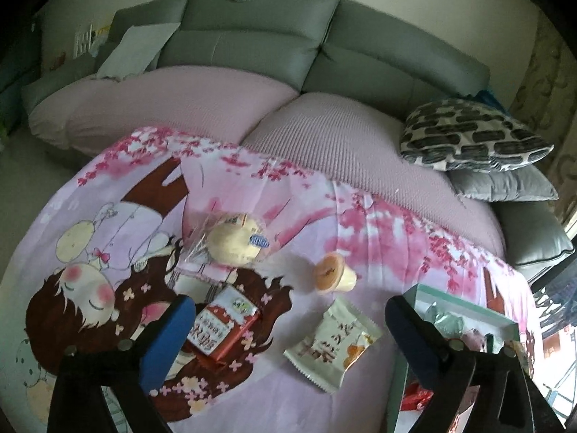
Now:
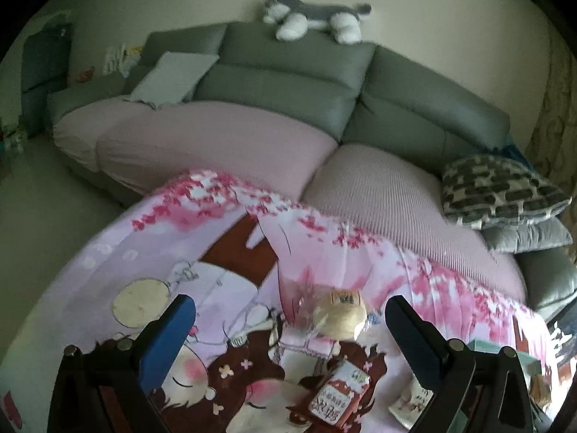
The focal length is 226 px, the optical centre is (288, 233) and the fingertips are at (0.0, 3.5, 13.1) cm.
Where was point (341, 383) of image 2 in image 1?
[220, 310]
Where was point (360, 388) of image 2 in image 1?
[241, 319]
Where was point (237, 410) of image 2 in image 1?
[134, 331]
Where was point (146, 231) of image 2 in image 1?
[88, 184]
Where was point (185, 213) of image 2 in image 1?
[120, 165]
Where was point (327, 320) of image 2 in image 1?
[209, 241]
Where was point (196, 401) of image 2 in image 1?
[104, 322]
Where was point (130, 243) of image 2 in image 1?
[75, 196]
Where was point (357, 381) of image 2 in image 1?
[238, 310]
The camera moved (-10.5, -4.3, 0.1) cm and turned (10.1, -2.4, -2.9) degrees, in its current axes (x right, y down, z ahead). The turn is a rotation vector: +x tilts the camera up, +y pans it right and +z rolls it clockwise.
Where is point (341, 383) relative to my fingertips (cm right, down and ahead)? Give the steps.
Same point in image 1: (220, 310)
Lens distortion: too large to triangulate
Depth ≈ 17.1 cm
Right of the camera ≈ 4.9 cm
Down from the camera ≈ 13.9 cm
From the fingertips = (right, down, depth) - fingertips = (4.9, 13.9, 17.1) - (0.0, 3.5, 13.1) = (4.9, 10.4, 4.0) cm
Between the fingers? no
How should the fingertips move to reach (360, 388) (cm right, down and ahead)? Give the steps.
Same point in image 1: (241, 319)
Lens distortion: too large to triangulate
Depth ≈ 16.8 cm
Right of the camera ≈ 6.8 cm
Down from the camera ≈ 14.7 cm
From the fingertips = (right, down, depth) - fingertips = (6.8, 14.7, 16.8) - (0.0, 3.5, 13.1) = (6.8, 11.2, 3.7) cm
Between the fingers? no
